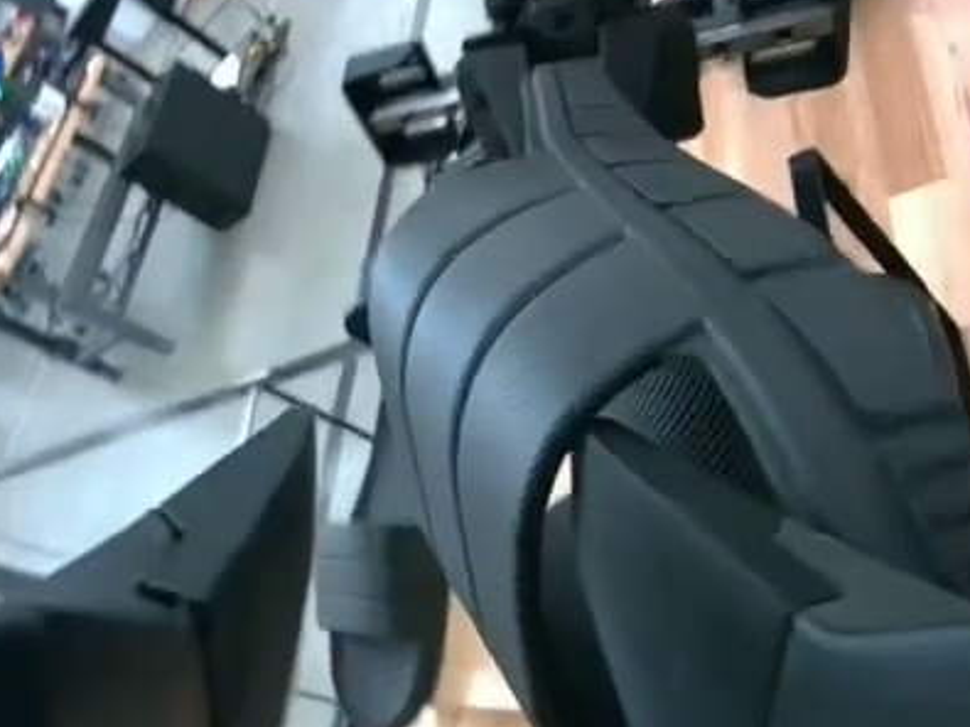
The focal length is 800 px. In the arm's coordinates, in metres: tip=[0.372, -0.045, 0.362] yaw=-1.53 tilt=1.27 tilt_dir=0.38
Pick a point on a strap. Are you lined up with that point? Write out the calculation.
Strap: pixel (507, 418)
Where the gripper would land if lowered vertically: (475, 463)
Offset right in the picture: about 0.007 m
Offset up in the picture: about 0.003 m
Picture right, in the arm's axes = (cos(yaw), sin(yaw)) = (cos(-1.53), sin(-1.53)) = (0.041, -0.999)
Picture up, in the arm's axes = (-sin(yaw), cos(yaw)) = (0.999, 0.041)
Move = offset right * picture right + offset up * picture up = 0.007 * (0.041, -0.999) + 0.003 * (0.999, 0.041) = (0.003, -0.007) m
Target = tip + move = (0.372, -0.045) + (0.003, -0.007) = (0.375, -0.052) m
Distance to move = sqrt(0.003^2 + (-0.007)^2) = 0.008 m
Lined up (within 0.02 m)? 0.008 < 0.02, so yes
